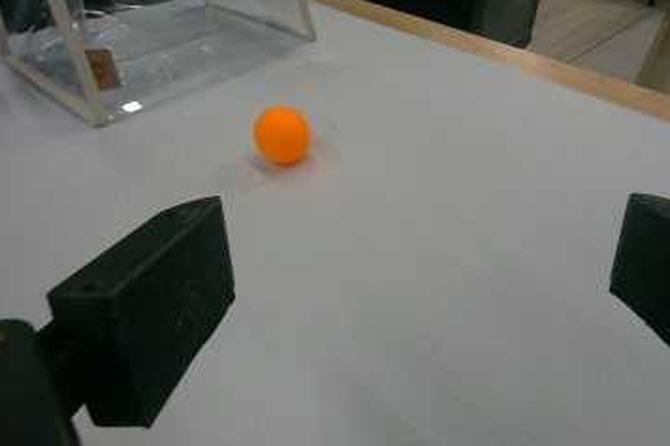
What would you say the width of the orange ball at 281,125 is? Approximately 4 cm.
